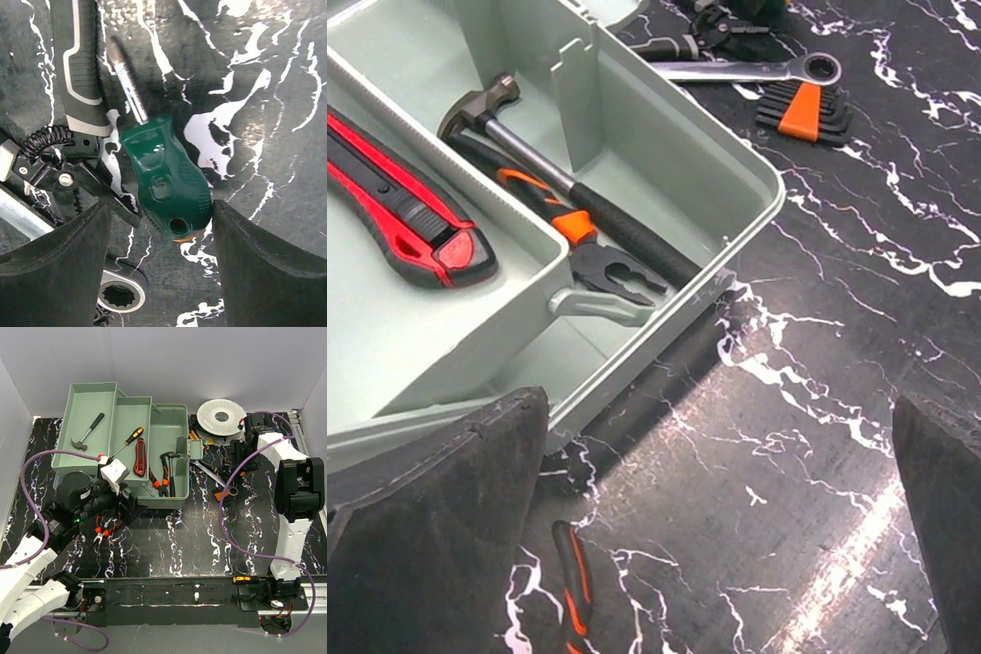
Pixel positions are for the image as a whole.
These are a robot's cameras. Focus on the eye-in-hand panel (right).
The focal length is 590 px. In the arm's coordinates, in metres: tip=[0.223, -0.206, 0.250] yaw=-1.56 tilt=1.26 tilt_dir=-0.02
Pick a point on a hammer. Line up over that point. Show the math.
Hammer: pixel (569, 190)
Spot straight below the gripper: (688, 501)
Gap right in the image ≈ -0.092 m
Gap up in the image ≈ 0.213 m
Image right, in the arm's axes = (cos(yaw), sin(yaw)) = (cos(-1.56), sin(-1.56)) = (0.011, -1.000)
Image up, in the arm's axes = (-sin(yaw), cos(yaw)) = (1.000, 0.011)
Move = gap right × image right + gap up × image up = -0.092 × (0.011, -1.000) + 0.213 × (1.000, 0.011) = (0.212, 0.094) m
New position = tip + move = (0.223, -0.206) + (0.212, 0.094) = (0.435, -0.112) m
Distance to move = √(0.212² + 0.094²) = 0.232 m
Lined up to begin with (within 0.02 m)? 0.232 ≥ 0.02, so no
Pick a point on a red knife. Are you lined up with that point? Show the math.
Red knife: pixel (363, 190)
Spot straight below the gripper: (688, 501)
Gap right in the image ≈ -0.154 m
Gap up in the image ≈ 0.119 m
Image right, in the arm's axes = (cos(yaw), sin(yaw)) = (cos(-1.56), sin(-1.56)) = (0.011, -1.000)
Image up, in the arm's axes = (-sin(yaw), cos(yaw)) = (1.000, 0.011)
Move = gap right × image right + gap up × image up = -0.154 × (0.011, -1.000) + 0.119 × (1.000, 0.011) = (0.117, 0.155) m
New position = tip + move = (0.223, -0.206) + (0.117, 0.155) = (0.340, -0.051) m
Distance to move = √(0.117² + 0.155²) = 0.194 m
Lined up (within 0.02 m)? 0.194 ≥ 0.02, so no
